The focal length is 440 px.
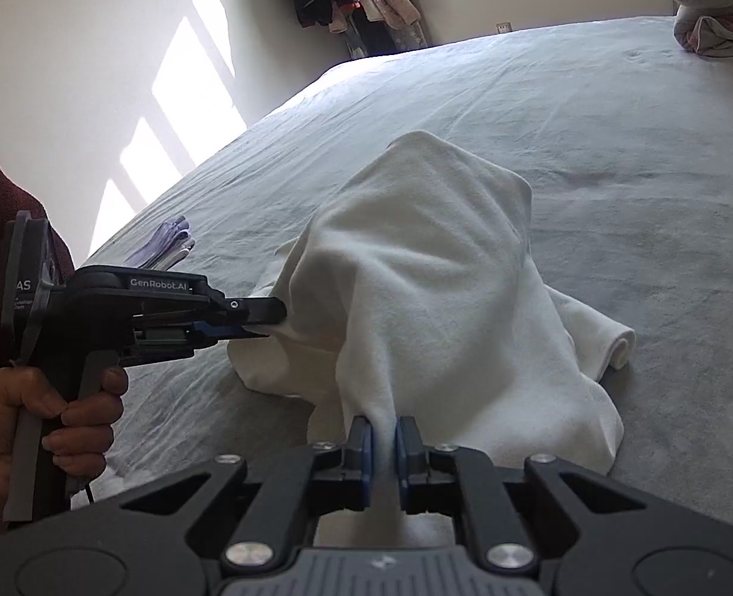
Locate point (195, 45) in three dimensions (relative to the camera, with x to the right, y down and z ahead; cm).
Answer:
(-89.7, -132.5, 193.1)

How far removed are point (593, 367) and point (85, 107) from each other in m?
2.12

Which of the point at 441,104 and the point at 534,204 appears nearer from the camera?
the point at 534,204

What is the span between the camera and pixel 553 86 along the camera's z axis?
71.0 cm

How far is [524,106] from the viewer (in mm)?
683

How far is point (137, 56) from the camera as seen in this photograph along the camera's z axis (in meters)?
1.70

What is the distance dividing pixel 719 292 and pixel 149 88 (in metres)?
2.25

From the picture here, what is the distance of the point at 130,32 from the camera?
1.64 metres

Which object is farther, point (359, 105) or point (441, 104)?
point (359, 105)

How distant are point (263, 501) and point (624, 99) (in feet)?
2.43

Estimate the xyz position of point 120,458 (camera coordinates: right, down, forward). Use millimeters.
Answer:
(-267, 169, 404)

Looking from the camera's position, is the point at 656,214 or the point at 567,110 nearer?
the point at 656,214

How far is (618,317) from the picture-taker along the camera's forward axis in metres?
0.29

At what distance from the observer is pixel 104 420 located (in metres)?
0.23

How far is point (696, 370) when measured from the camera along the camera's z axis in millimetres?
227

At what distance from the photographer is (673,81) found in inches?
22.01

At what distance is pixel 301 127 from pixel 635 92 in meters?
0.91

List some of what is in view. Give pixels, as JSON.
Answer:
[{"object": "white garment", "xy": [424, 293]}]
